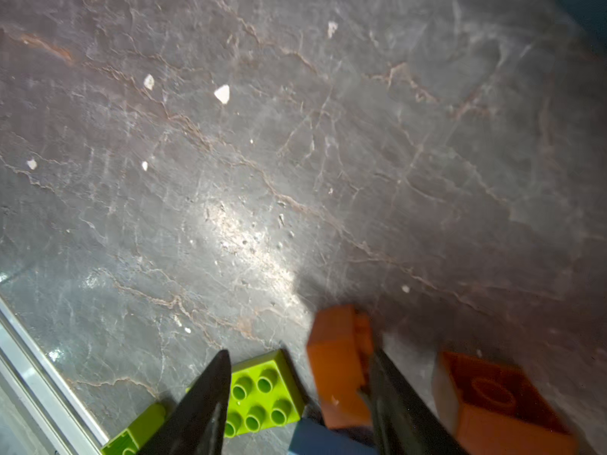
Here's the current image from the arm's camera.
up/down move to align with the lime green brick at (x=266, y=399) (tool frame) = down 5.0 centimetres
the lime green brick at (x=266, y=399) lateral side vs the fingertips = left
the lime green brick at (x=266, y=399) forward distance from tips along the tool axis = 1.8 centimetres
